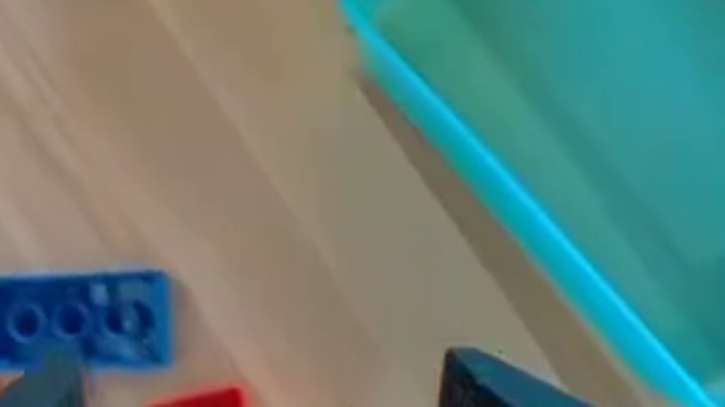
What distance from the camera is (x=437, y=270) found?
313mm

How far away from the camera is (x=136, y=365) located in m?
0.296

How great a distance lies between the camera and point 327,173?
1.035ft

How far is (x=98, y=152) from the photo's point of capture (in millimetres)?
311

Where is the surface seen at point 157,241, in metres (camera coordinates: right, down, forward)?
(-0.074, 0.014, 0.309)

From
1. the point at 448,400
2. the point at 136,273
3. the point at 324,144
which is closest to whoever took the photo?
the point at 448,400

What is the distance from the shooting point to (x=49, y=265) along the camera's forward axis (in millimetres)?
305

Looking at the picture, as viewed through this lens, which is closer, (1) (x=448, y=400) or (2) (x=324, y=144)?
(1) (x=448, y=400)

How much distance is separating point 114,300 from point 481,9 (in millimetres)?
165

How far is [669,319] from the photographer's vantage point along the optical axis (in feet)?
1.033

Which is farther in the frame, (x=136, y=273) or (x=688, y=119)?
(x=688, y=119)

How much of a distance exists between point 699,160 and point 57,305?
0.223 metres

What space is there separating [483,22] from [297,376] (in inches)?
5.54

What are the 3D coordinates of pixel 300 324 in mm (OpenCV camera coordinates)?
(-23, 43, 308)

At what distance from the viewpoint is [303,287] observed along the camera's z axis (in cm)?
31.0

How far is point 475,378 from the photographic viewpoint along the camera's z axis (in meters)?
0.098

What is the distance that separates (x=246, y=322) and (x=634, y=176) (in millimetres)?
141

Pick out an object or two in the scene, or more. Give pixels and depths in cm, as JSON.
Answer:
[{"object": "blue block", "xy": [74, 319], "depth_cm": 28.9}]
